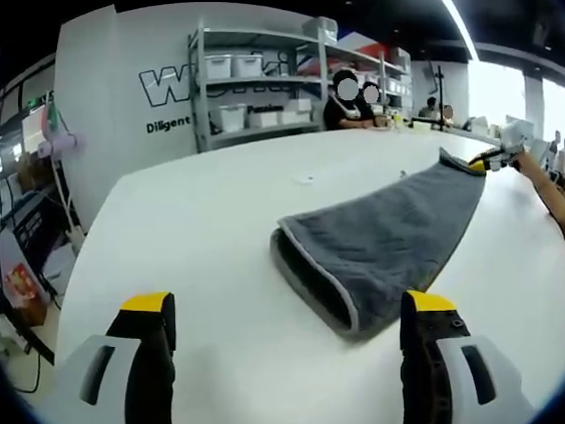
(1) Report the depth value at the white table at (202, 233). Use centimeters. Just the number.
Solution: 28.7
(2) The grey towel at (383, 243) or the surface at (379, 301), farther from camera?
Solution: grey towel at (383, 243)
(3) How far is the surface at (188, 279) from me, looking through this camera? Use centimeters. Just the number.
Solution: 20.5
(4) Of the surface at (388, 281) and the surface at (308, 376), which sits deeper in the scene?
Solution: surface at (388, 281)
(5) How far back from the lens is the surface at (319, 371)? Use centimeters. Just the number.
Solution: 11.4
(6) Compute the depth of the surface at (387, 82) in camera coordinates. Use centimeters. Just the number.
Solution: 304.1
